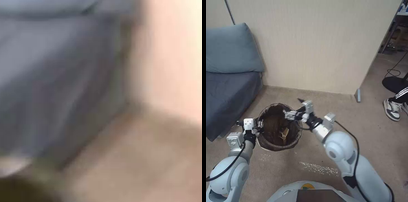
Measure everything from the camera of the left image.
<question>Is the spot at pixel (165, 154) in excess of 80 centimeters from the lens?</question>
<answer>Yes</answer>
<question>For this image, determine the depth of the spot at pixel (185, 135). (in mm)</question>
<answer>Approximately 1052 millimeters</answer>
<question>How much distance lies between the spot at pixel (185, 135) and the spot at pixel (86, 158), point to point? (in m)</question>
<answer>Approximately 0.299 meters</answer>
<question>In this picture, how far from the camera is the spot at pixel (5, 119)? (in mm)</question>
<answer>Approximately 792 millimeters</answer>
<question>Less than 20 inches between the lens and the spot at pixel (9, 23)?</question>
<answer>No</answer>
